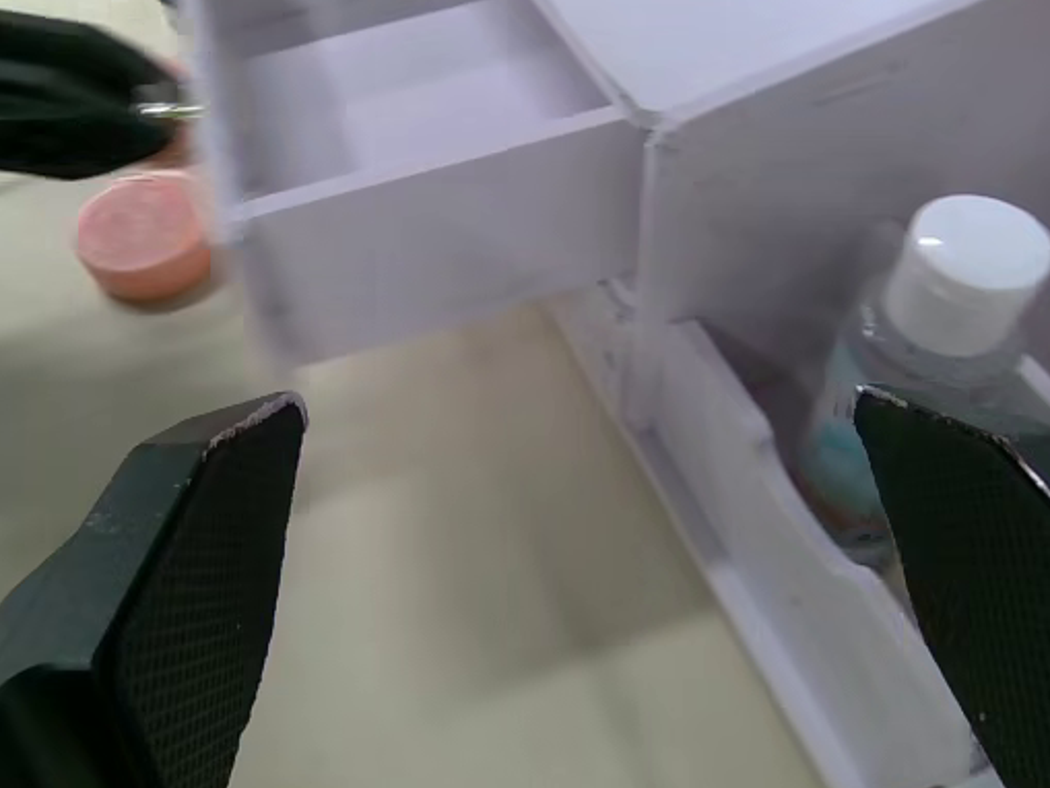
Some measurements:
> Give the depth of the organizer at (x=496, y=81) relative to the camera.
The camera is 23.3cm from the organizer at (x=496, y=81).
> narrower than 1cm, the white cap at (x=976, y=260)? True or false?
False.
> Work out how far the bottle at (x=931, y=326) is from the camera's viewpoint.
14.1cm or so.
